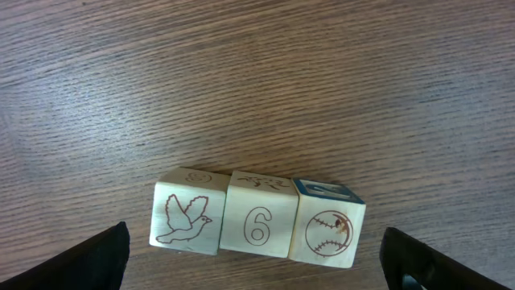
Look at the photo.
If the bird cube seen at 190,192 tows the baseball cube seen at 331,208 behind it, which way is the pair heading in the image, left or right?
Left.
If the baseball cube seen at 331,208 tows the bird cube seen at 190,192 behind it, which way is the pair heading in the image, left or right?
Right.
